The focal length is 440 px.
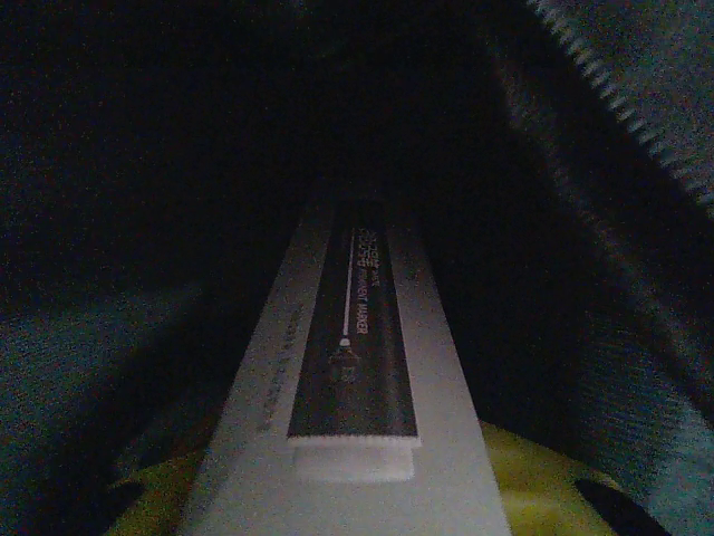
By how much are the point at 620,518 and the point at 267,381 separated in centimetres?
5.2

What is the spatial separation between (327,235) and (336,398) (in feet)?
0.175

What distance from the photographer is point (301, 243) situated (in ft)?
0.347

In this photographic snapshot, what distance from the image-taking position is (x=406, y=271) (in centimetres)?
9.7

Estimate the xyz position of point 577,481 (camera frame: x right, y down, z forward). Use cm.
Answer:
(3.3, 3.1, 6.3)

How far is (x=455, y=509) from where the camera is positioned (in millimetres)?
52

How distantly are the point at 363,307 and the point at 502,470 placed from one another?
35 millimetres

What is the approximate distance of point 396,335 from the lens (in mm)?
77

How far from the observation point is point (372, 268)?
0.314ft

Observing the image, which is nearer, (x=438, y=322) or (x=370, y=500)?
(x=370, y=500)

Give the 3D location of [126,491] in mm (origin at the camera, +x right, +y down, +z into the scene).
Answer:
(-32, 31, 61)

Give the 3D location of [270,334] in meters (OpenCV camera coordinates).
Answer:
(-0.014, 0.011, 0.077)

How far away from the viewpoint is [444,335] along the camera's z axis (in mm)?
79

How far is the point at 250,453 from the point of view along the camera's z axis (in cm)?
5.6

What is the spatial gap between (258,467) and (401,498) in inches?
0.71

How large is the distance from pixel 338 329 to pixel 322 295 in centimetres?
1.1

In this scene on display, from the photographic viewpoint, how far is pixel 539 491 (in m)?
0.060

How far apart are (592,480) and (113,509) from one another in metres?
0.067

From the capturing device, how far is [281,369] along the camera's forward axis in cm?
6.9

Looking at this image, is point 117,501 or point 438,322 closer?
point 117,501

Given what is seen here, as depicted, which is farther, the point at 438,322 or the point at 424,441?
the point at 438,322
